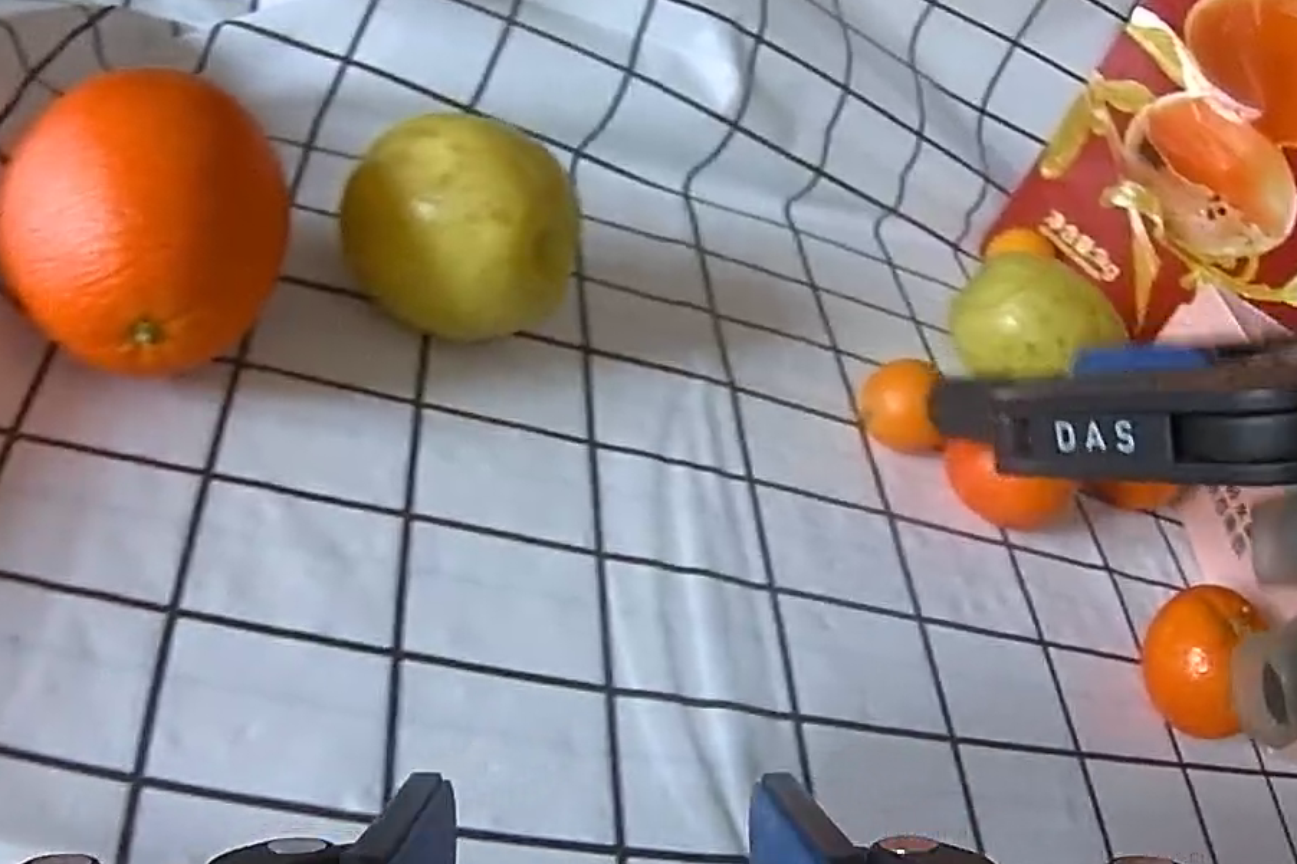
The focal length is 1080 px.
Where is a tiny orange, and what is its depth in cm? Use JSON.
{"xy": [893, 403], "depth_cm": 32.2}
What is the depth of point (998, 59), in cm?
45.0
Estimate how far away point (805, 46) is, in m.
0.396
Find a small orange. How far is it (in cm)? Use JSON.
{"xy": [1197, 630], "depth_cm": 28.4}
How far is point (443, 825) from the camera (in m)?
0.126
